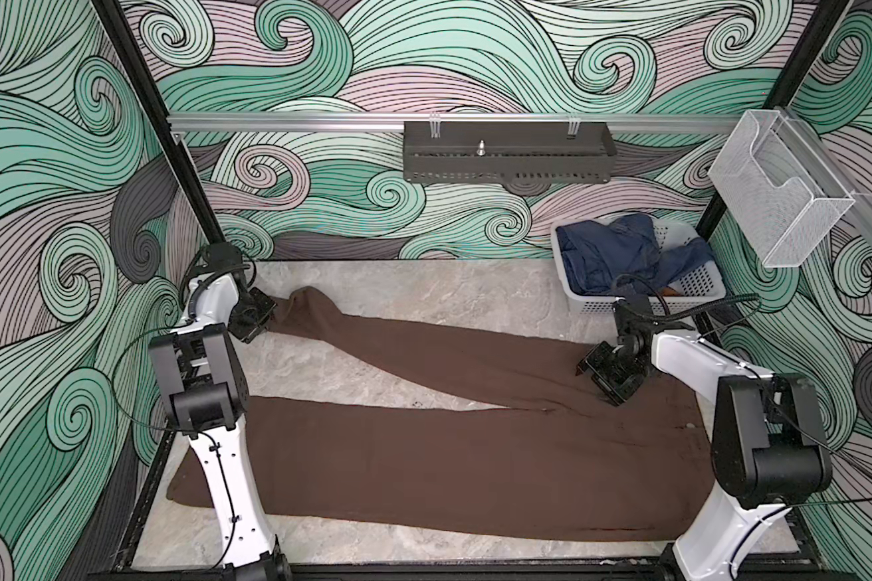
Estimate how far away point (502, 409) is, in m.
0.970
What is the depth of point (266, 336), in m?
1.088
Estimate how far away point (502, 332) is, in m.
1.111
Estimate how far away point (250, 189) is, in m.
1.132
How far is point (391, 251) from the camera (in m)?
1.262
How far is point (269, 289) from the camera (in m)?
1.197
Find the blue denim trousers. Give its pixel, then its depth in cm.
(620, 255), 114.8 cm
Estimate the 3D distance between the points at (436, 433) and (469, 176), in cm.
55.6
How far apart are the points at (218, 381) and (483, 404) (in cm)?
53.5
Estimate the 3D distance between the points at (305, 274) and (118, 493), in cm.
60.1
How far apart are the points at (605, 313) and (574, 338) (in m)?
0.094
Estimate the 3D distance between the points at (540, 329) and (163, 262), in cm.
83.3
